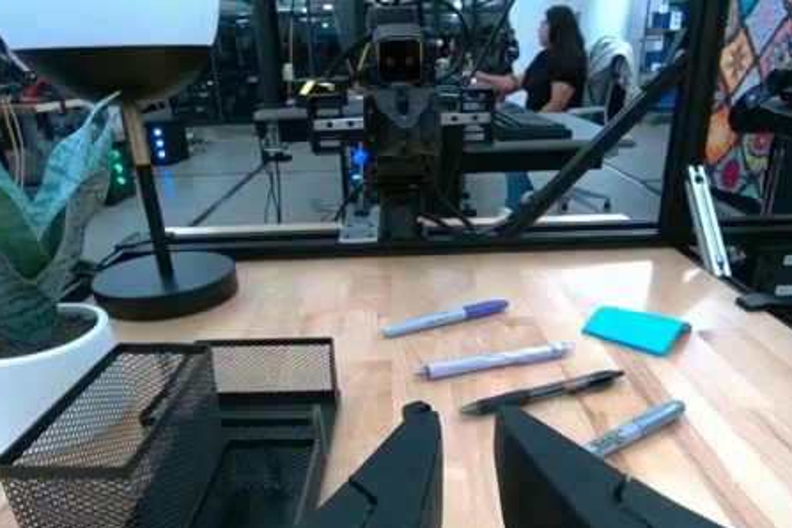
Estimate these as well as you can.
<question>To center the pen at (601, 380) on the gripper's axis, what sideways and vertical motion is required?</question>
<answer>Right by 13.9 cm and down by 13.9 cm</answer>
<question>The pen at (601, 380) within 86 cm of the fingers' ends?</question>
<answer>Yep</answer>
